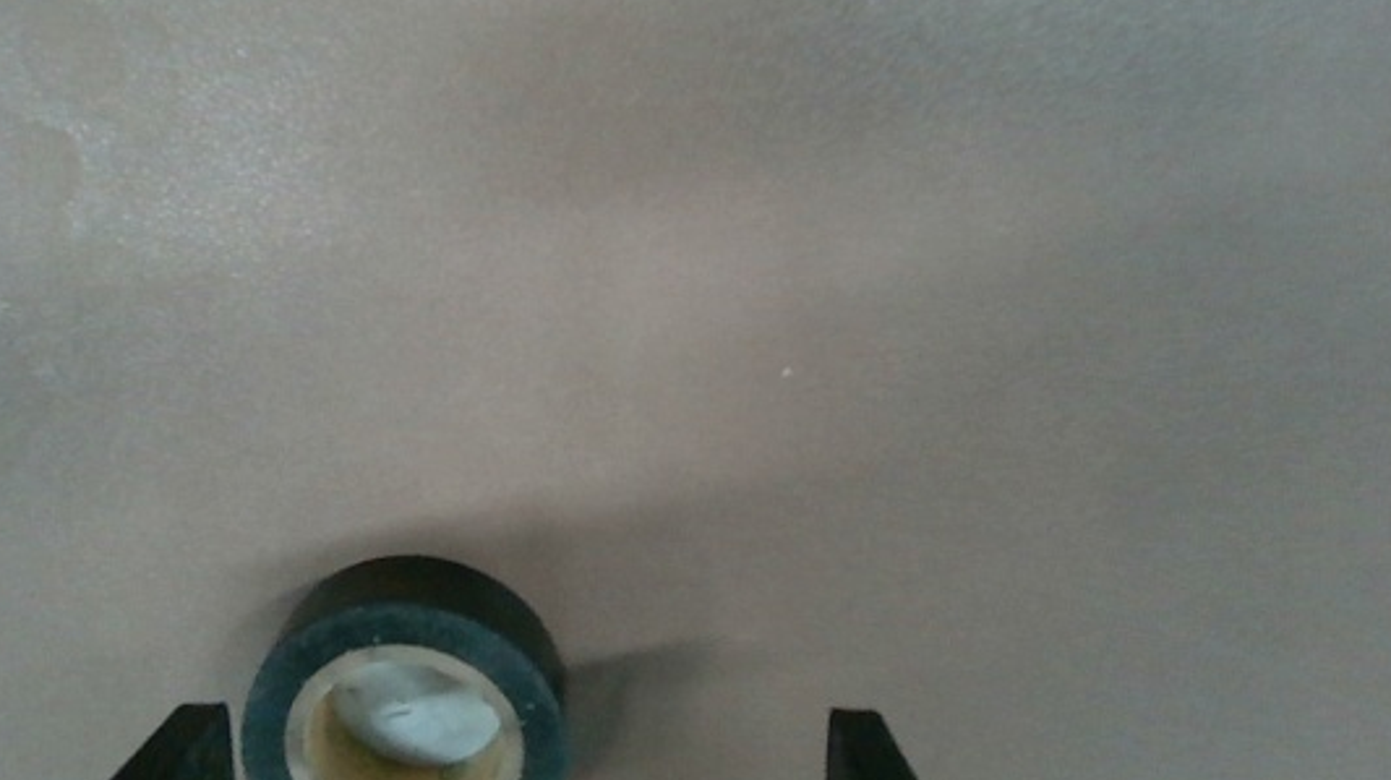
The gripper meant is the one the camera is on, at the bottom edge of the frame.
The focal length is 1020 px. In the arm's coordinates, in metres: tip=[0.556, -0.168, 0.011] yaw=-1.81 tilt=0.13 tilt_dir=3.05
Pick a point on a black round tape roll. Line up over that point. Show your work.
Black round tape roll: at (403, 721)
Spot straight below the gripper: (529, 767)
Offset right in the picture ≈ -0.024 m
Offset up in the picture ≈ -0.001 m
Picture right, in the arm's axes = (cos(yaw), sin(yaw)) = (cos(-1.81), sin(-1.81)) = (-0.237, -0.972)
Picture up, in the arm's axes = (-sin(yaw), cos(yaw)) = (0.972, -0.237)
Move = offset right × picture right + offset up × picture up = -0.024 × (-0.237, -0.972) + (-0.001) × (0.972, -0.237) = (0.005, 0.024) m
Goal = tip + move = (0.556, -0.168) + (0.005, 0.024) = (0.561, -0.144) m
Distance to move = √(0.005² + 0.024²) = 0.025 m
Lined up before moving (within 0.02 m)? 0.025 ≥ 0.02, so no
